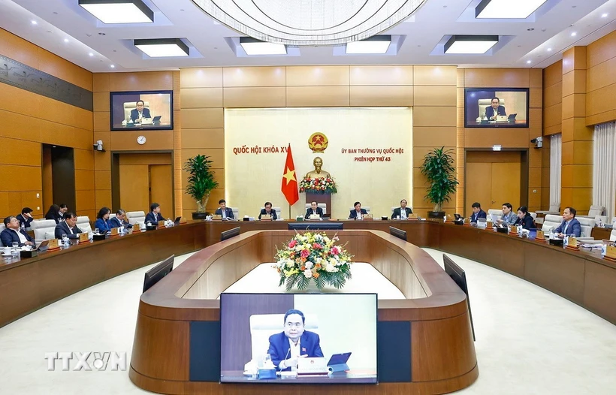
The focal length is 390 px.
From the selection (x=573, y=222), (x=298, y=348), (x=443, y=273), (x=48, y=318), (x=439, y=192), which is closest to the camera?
(x=298, y=348)

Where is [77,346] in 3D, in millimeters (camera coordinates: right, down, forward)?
(-1955, 1262, 3264)

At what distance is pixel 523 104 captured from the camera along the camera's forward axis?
1045 cm

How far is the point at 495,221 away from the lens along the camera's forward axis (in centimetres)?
747

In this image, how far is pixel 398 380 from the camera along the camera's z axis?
2172 mm

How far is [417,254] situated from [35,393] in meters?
3.37

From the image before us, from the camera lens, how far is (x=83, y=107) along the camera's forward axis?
10242 millimetres

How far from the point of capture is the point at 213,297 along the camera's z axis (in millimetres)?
4020

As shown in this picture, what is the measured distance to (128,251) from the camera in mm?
6090

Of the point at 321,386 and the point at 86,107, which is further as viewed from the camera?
the point at 86,107

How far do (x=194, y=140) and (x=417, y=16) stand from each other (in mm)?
6422

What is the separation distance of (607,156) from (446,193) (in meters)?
3.46

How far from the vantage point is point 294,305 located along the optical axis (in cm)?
208

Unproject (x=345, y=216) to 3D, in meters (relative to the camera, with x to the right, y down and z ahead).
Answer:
(1.03, 0.53, 10.69)

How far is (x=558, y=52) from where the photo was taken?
9195 millimetres

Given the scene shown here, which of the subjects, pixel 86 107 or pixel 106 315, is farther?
pixel 86 107

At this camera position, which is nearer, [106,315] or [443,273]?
[443,273]

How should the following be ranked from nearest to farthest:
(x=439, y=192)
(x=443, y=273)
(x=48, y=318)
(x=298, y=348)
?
1. (x=298, y=348)
2. (x=443, y=273)
3. (x=48, y=318)
4. (x=439, y=192)

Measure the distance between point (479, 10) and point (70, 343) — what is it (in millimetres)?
7448

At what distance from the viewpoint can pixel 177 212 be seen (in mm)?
10805

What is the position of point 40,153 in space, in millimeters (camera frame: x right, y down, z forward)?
(-6097, -1003, 8805)

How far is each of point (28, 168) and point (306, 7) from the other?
25.6 feet

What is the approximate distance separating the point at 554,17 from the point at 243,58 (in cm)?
629
